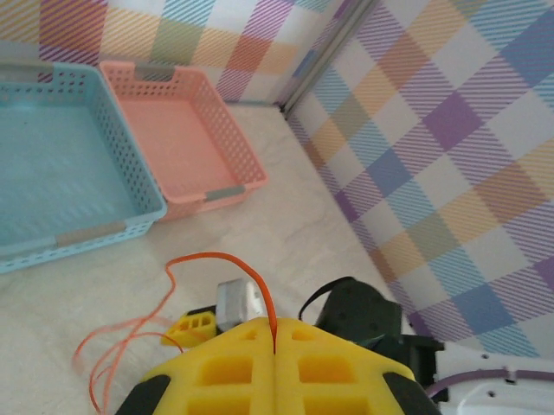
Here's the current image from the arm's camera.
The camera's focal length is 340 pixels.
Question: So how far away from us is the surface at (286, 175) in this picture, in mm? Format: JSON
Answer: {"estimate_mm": 793}

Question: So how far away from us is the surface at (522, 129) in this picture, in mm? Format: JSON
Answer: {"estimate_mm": 599}

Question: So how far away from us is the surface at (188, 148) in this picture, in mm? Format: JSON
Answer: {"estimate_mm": 672}

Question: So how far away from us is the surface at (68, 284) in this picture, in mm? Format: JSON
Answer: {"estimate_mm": 440}

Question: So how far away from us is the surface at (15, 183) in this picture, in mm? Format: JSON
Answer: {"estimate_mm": 467}

